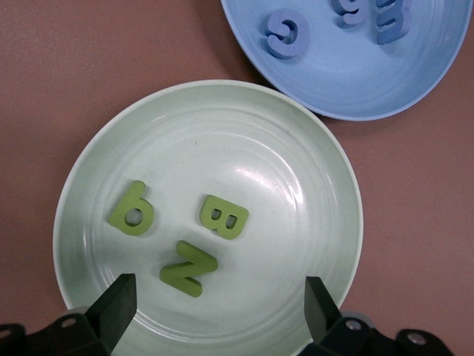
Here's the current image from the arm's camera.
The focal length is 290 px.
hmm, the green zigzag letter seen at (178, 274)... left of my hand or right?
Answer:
left
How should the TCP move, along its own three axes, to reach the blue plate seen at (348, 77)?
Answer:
right 9.4cm, up 13.6cm and forward 6.6cm
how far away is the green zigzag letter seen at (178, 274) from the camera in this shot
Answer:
19.0cm
